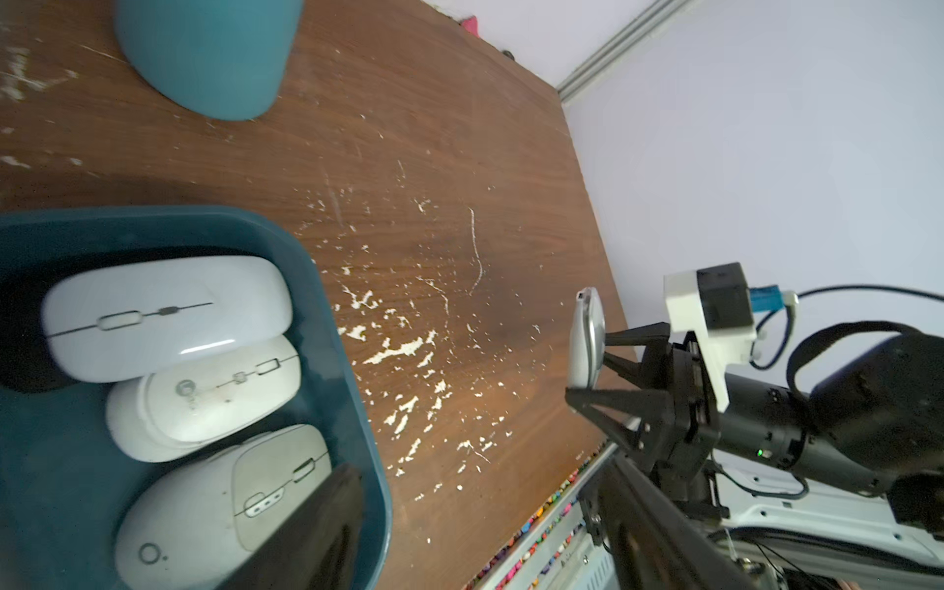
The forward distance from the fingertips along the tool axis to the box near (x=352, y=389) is 4.3 inches.
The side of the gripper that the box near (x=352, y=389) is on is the left.
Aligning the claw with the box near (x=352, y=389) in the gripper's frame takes 3.3 inches left and 2.7 inches down.
